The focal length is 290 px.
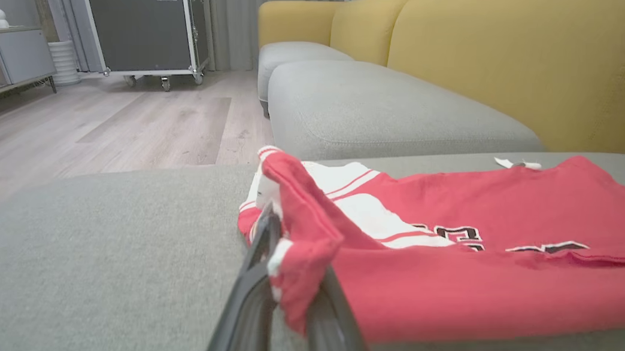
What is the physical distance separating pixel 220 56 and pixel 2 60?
1.971 m

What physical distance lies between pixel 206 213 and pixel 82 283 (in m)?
0.114

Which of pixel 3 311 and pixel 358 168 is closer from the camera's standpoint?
pixel 3 311

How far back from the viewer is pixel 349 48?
2.130 meters

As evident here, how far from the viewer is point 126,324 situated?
0.161m

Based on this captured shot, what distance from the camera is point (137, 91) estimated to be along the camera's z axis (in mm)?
2336

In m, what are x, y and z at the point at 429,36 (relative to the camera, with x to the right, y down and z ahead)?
(0.461, -0.552, 1.244)

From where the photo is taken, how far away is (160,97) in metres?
2.188

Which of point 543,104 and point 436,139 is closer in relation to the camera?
point 436,139

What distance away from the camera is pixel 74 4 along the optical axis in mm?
2789

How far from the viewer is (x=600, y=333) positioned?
18.1 centimetres

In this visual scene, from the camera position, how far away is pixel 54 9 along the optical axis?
2.596 meters

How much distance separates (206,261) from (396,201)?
18.3 cm

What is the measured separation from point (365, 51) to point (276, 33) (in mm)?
1081

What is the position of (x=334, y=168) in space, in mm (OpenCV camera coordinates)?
(24, -7, 343)

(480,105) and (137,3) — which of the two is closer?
(480,105)

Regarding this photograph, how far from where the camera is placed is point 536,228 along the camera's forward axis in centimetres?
26.5
